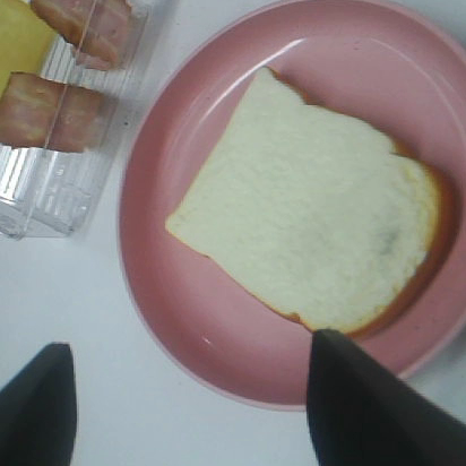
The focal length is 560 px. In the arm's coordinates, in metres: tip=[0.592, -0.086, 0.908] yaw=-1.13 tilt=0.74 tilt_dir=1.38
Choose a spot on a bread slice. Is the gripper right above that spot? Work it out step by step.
Bread slice: at (305, 203)
Where the gripper would land: (386, 316)
Offset right in the picture ≈ -0.038 m
Offset up in the picture ≈ 0.052 m
Picture right, in the arm's axes = (cos(yaw), sin(yaw)) = (cos(-1.13), sin(-1.13)) = (0.427, -0.904)
Picture up, in the arm's axes = (-sin(yaw), cos(yaw)) = (0.904, 0.427)
Move = offset right × picture right + offset up × picture up = -0.038 × (0.427, -0.904) + 0.052 × (0.904, 0.427) = (0.031, 0.057) m
Target = tip + move = (0.592, -0.086) + (0.031, 0.057) = (0.623, -0.029) m
Distance to move = √(0.031² + 0.057²) = 0.065 m
Lined up (within 0.02 m)? 0.065 ≥ 0.02, so no
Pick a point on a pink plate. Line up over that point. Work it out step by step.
Pink plate: at (365, 55)
Where the gripper would land: (386, 316)
Offset right in the picture ≈ -0.017 m
Offset up in the picture ≈ 0.126 m
Picture right, in the arm's axes = (cos(yaw), sin(yaw)) = (cos(-1.13), sin(-1.13)) = (0.427, -0.904)
Picture up, in the arm's axes = (-sin(yaw), cos(yaw)) = (0.904, 0.427)
Move = offset right × picture right + offset up × picture up = -0.017 × (0.427, -0.904) + 0.126 × (0.904, 0.427) = (0.107, 0.069) m
Target = tip + move = (0.592, -0.086) + (0.107, 0.069) = (0.699, -0.017) m
Distance to move = √(0.107² + 0.069²) = 0.127 m
Already lined up (within 0.02 m)? 0.127 ≥ 0.02, so no
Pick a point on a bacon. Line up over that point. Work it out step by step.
Bacon: at (31, 97)
Where the gripper would land: (386, 316)
Offset right in the picture ≈ -0.195 m
Offset up in the picture ≈ 0.119 m
Picture right, in the arm's axes = (cos(yaw), sin(yaw)) = (cos(-1.13), sin(-1.13)) = (0.427, -0.904)
Picture up, in the arm's axes = (-sin(yaw), cos(yaw)) = (0.904, 0.427)
Move = offset right × picture right + offset up × picture up = -0.195 × (0.427, -0.904) + 0.119 × (0.904, 0.427) = (0.024, 0.227) m
Target = tip + move = (0.592, -0.086) + (0.024, 0.227) = (0.616, 0.141) m
Distance to move = √(0.024² + 0.227²) = 0.228 m
Already lined up (within 0.02 m)? 0.228 ≥ 0.02, so no
